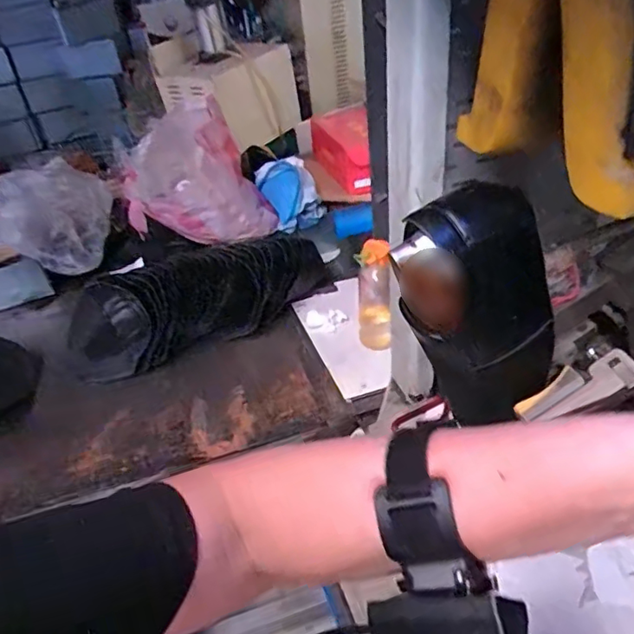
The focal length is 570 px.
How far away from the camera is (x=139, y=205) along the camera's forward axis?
111.7 cm

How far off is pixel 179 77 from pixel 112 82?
1.104m

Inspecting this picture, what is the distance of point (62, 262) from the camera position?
50.37 inches

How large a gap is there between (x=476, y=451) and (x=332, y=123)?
1172 millimetres

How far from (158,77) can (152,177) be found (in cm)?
43.1

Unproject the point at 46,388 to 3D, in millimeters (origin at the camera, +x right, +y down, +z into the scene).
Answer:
(-503, 133, 1052)

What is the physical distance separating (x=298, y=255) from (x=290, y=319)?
12.4 cm

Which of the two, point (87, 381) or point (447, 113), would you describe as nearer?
point (447, 113)

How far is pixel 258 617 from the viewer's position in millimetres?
1266

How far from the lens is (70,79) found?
2.401 meters

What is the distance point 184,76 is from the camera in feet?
4.303

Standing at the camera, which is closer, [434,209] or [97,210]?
[434,209]

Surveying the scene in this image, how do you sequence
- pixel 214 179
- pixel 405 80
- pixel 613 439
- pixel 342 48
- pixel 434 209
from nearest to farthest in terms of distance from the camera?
pixel 613 439, pixel 434 209, pixel 405 80, pixel 214 179, pixel 342 48

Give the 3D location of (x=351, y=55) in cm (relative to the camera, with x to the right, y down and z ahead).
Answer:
(9.3, -71.2, 154.4)

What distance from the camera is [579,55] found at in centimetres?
37.3

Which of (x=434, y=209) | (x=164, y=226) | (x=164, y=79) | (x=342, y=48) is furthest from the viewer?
(x=342, y=48)

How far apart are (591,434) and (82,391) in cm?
98.0

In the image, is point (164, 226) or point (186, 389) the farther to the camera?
point (164, 226)

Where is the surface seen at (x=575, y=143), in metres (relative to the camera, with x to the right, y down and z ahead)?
(0.175, -0.118, 0.383)

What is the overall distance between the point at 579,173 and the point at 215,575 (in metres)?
0.338

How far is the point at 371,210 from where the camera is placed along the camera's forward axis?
1191 mm

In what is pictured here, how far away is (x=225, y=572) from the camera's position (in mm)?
281

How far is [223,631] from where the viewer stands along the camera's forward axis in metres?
1.263
